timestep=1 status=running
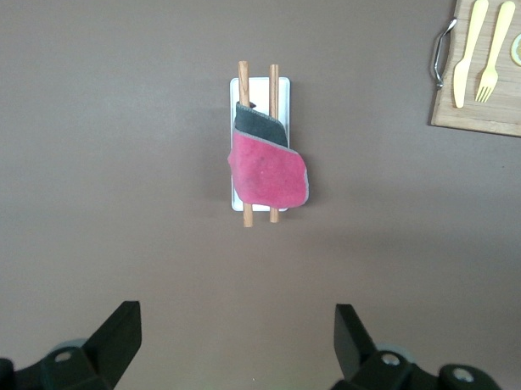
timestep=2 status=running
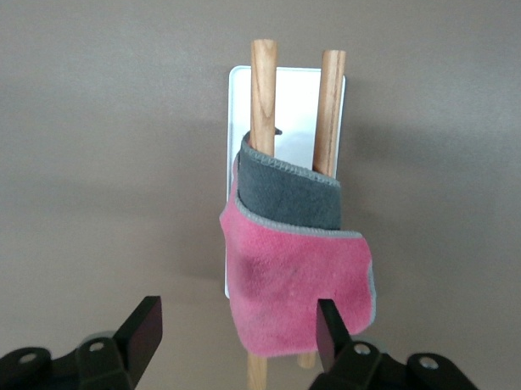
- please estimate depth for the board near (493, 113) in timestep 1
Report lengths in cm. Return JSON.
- {"result_cm": 56.8}
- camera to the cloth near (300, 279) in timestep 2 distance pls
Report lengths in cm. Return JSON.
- {"result_cm": 22.6}
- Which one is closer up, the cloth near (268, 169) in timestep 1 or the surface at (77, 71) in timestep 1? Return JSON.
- {"result": "cloth near (268, 169) in timestep 1"}
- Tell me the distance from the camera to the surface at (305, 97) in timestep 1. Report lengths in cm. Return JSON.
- {"result_cm": 59.3}
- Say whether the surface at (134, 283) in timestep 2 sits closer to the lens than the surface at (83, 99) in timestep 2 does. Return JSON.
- {"result": false}
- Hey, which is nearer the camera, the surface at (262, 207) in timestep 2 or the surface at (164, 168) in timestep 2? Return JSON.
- {"result": "surface at (262, 207) in timestep 2"}
